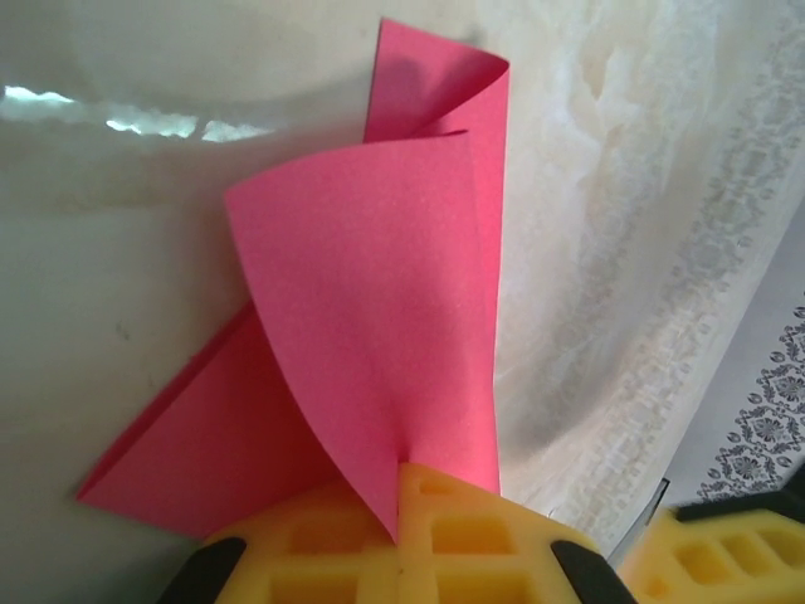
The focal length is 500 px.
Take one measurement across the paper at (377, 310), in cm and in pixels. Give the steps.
Actual span: about 7.1 cm
Opposite edges: (284, 498), (502, 61)
Span in pixels = sqrt((502 - 284)^2 + (498 - 61)^2) = 488 px
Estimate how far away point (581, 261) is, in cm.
12.5
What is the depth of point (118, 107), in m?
0.039
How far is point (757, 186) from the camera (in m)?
0.274
